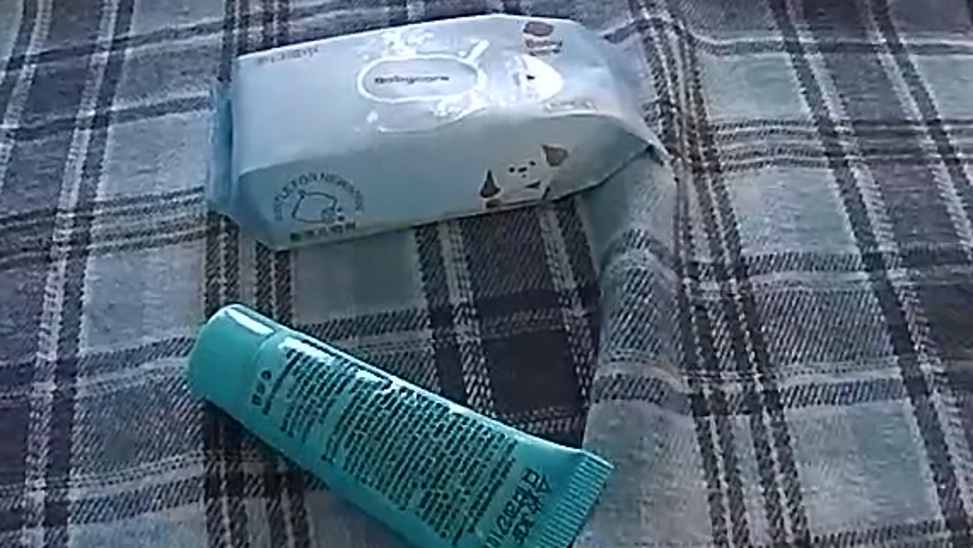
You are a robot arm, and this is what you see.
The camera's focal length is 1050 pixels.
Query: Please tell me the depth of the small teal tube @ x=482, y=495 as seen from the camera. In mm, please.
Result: 160 mm
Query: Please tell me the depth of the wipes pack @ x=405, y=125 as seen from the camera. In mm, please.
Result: 192 mm
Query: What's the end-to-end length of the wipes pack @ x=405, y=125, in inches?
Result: 3.3 in
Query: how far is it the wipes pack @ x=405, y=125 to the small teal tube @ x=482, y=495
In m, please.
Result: 0.074 m
